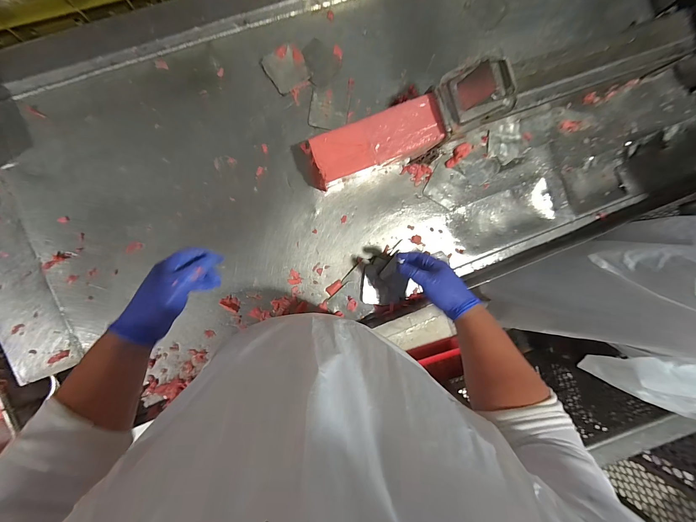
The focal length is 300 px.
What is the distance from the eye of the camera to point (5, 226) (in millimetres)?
595

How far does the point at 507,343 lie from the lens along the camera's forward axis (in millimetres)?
417

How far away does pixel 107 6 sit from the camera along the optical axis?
20.91 inches

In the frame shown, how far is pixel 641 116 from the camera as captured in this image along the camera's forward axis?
72.4 cm

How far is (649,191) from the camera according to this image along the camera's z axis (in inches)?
28.14

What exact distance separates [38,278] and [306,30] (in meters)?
0.754

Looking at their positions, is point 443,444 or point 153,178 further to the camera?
point 153,178

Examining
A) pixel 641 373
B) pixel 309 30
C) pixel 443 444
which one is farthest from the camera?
pixel 309 30

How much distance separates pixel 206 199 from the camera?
640 millimetres

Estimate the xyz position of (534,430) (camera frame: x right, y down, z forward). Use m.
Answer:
(0.220, 0.200, 0.352)

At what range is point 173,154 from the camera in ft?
2.050

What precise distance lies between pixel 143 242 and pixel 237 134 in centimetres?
30.2

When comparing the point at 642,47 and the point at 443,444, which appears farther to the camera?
the point at 642,47

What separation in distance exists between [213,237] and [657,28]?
3.378 ft

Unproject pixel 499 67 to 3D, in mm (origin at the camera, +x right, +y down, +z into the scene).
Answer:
(250, -319, 490)

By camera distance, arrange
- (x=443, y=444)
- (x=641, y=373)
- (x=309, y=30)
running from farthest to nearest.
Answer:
(x=309, y=30), (x=641, y=373), (x=443, y=444)

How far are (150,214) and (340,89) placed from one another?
48.9 centimetres

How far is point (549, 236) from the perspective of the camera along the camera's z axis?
70.6cm

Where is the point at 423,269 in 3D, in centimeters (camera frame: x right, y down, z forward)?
(12.8, 1.4, 50.9)

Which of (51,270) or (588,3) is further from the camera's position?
(588,3)

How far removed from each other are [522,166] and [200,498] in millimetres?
803

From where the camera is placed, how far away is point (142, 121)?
0.613 meters

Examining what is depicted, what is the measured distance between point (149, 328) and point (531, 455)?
468 mm
